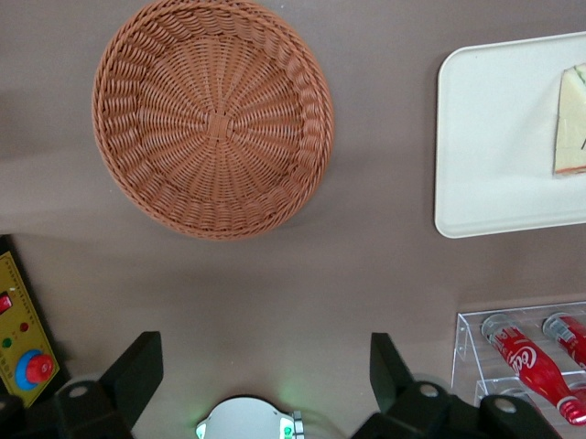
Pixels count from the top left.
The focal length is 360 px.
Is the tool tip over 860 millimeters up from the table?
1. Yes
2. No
2
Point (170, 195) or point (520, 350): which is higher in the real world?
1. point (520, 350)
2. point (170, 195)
1
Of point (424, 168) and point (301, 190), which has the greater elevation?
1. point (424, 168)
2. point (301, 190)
2
